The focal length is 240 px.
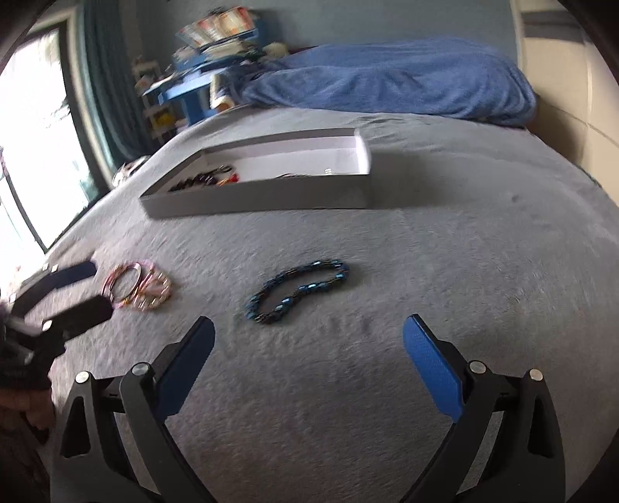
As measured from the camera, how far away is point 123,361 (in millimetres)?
126

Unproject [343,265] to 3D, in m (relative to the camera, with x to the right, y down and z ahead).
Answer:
(0.027, 0.008, 0.173)

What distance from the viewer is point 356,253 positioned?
0.603ft

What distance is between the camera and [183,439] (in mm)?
88

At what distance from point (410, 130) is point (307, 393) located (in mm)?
546

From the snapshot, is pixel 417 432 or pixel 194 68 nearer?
pixel 417 432

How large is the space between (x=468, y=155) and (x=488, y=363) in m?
0.39

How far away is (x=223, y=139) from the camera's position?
56.2cm

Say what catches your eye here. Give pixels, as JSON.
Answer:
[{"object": "dark blue beaded bracelet", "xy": [298, 290]}]

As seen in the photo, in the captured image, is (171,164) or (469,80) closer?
(171,164)

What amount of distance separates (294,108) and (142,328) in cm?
95.2

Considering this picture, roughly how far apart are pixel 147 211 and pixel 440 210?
0.36 m

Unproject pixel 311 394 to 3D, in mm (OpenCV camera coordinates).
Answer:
(3, 73, 108)

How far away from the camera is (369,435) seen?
8.7 centimetres

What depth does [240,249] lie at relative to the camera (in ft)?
0.68

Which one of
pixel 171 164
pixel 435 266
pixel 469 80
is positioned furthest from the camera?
pixel 469 80

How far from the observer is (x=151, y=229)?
0.27 m

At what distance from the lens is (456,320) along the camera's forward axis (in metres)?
0.13
